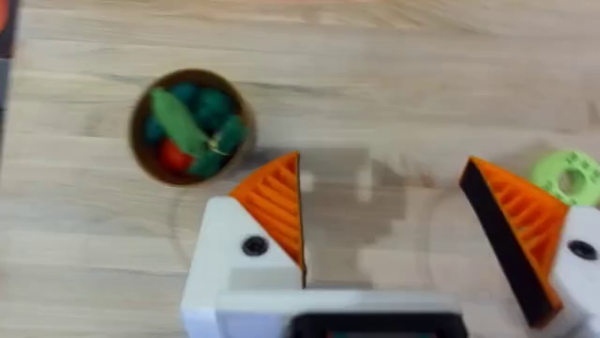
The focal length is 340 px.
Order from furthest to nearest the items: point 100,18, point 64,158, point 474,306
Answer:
point 100,18
point 64,158
point 474,306

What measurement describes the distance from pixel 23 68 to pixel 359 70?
51.8cm

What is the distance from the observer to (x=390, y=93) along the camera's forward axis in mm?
514

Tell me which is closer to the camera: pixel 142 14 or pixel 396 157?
pixel 396 157

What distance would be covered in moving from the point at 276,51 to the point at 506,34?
35.7 cm

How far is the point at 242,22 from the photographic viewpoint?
53.8 centimetres

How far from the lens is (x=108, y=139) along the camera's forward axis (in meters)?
0.507

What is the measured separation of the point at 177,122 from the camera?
0.425 meters

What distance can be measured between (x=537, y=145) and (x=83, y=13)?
2.395ft

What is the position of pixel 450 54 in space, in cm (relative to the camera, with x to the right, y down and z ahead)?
(23.4, -18.0, 52.3)

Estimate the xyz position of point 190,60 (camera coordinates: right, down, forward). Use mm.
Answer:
(-166, -174, 533)

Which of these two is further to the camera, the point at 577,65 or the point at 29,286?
the point at 577,65

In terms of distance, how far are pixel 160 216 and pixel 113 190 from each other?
0.081 m

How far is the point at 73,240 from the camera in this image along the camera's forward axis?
480 mm

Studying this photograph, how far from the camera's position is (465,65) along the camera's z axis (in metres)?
0.520

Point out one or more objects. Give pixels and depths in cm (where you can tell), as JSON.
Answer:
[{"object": "bucket", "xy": [189, 127], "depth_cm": 42.8}, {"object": "green ring", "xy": [567, 176]}]

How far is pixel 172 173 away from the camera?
44.8cm

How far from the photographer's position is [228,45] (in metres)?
0.532
